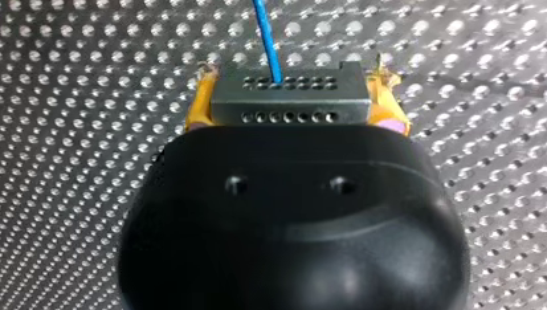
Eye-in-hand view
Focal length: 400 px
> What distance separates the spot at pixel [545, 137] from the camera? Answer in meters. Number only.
0.259
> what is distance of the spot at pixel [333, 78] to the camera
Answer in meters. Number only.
0.127
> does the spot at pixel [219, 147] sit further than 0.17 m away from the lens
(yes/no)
No
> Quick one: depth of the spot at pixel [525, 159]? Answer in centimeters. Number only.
26.9
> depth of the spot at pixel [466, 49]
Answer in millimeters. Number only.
245
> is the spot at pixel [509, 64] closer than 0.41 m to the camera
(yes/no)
Yes
